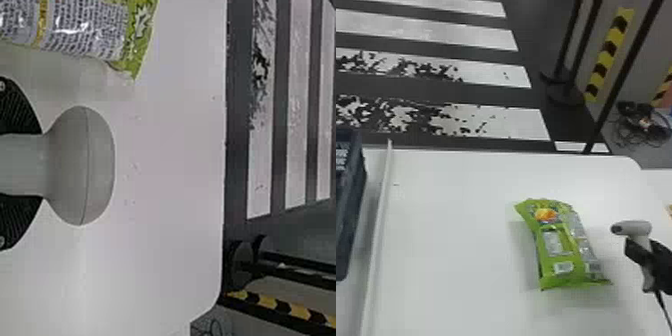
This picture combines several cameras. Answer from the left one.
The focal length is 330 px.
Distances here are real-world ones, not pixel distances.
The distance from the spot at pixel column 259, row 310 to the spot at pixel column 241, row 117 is 1.3 m.
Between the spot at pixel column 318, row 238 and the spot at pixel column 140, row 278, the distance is 3.8 m.
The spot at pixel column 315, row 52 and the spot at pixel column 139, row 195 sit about 3.7 m from each other.
